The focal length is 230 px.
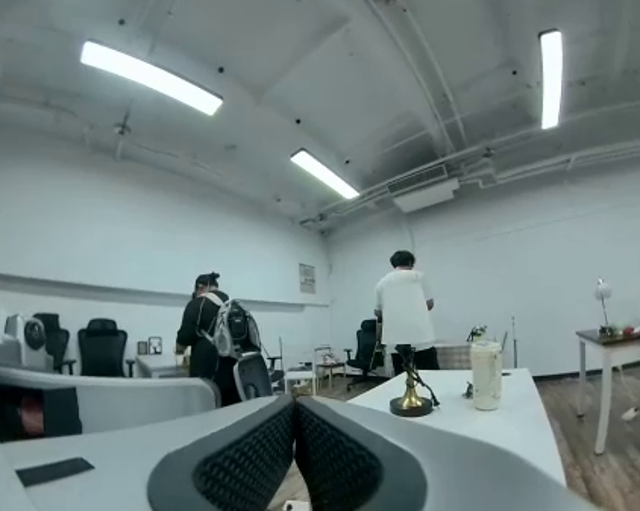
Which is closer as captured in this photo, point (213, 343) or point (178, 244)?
point (213, 343)

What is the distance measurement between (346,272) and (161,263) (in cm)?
314.3

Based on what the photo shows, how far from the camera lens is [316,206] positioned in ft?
13.797

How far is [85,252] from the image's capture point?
161.4cm

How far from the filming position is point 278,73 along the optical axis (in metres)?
1.896

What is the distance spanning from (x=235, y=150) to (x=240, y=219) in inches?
38.70

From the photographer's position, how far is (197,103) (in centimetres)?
154.3

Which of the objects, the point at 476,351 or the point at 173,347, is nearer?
the point at 476,351

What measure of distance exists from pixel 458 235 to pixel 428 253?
53.9 centimetres

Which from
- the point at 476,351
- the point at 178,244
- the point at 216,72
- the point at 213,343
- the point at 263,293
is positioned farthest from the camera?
the point at 263,293

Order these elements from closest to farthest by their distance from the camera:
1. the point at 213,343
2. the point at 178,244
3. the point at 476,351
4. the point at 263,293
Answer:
the point at 476,351 → the point at 213,343 → the point at 178,244 → the point at 263,293

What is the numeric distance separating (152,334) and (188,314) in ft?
3.790

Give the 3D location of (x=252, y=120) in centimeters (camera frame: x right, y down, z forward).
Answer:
(-72.7, -153.0, 233.3)

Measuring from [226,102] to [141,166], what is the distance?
4.295ft

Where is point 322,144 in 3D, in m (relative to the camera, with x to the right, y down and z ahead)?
(0.045, -1.444, 2.866)

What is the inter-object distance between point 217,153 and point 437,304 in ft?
12.278

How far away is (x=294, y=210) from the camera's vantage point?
12.899 feet

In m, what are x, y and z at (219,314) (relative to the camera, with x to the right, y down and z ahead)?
(-0.676, 0.394, 1.415)

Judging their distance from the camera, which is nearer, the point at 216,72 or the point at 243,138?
the point at 216,72

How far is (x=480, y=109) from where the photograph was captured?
8.002ft

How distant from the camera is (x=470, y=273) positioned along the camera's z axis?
3.043m

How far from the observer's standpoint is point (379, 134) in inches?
110.10

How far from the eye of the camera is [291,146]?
2.806m
